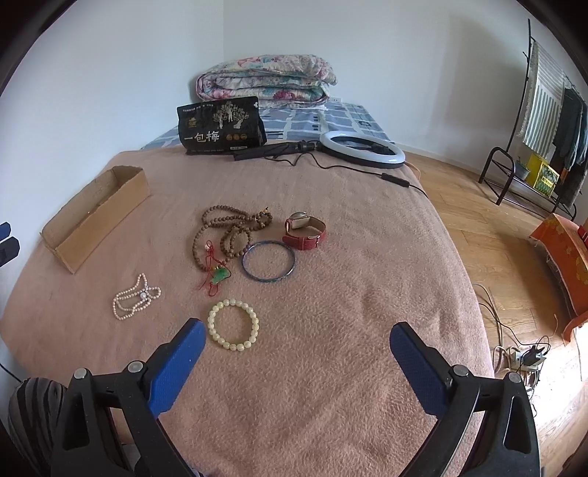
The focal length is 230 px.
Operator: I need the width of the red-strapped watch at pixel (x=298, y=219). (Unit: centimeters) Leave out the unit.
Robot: 6.0
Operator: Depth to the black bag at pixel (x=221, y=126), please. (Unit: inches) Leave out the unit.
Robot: 19.4
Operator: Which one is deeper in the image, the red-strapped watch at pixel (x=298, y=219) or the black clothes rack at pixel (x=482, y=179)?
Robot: black clothes rack
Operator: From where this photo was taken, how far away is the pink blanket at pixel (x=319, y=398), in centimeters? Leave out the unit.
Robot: 18.5
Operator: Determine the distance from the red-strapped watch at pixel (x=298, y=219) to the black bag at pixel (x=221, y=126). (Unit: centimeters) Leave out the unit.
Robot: 37.6
